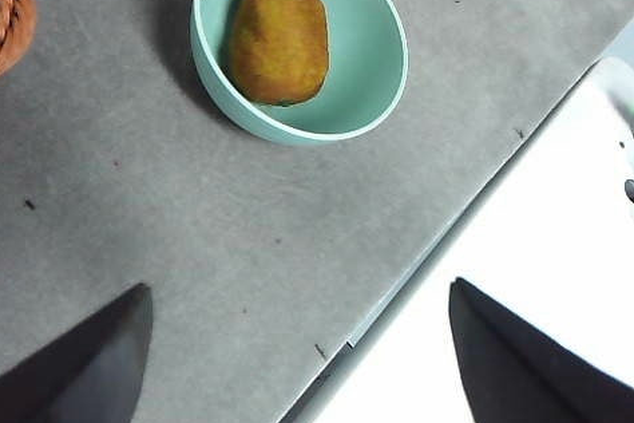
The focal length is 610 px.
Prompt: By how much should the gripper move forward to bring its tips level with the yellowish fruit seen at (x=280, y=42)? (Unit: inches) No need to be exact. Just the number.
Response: 8

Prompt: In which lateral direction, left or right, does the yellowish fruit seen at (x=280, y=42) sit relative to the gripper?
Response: left

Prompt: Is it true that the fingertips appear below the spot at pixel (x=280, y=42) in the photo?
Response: yes

